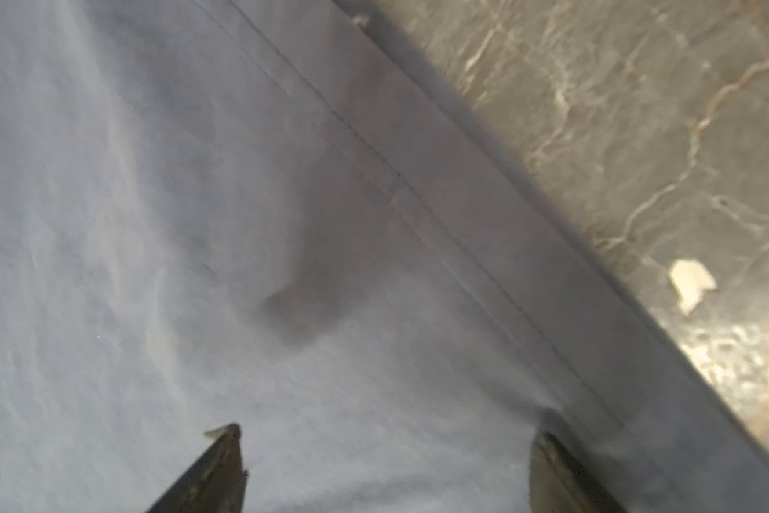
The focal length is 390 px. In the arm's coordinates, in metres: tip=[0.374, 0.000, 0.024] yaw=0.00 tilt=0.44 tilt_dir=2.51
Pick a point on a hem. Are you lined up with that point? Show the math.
Hem: pixel (458, 170)
Going straight down, the gripper lands at: (404, 413)
Gap right in the picture ≈ 0.013 m
Gap up in the picture ≈ 0.063 m
Picture right, in the arm's axes = (cos(yaw), sin(yaw)) = (cos(0.00), sin(0.00)) = (1.000, 0.000)
Picture up, in the arm's axes = (-sin(yaw), cos(yaw)) = (0.000, 1.000)
Move = gap right × picture right + gap up × picture up = 0.013 × (1.000, 0.000) + 0.063 × (0.000, 1.000) = (0.013, 0.063) m
Target = tip + move = (0.374, 0.000) + (0.013, 0.063) = (0.387, 0.063) m
Distance to move = √(0.013² + 0.063²) = 0.064 m
Lined up (within 0.02 m)? 0.064 ≥ 0.02, so no
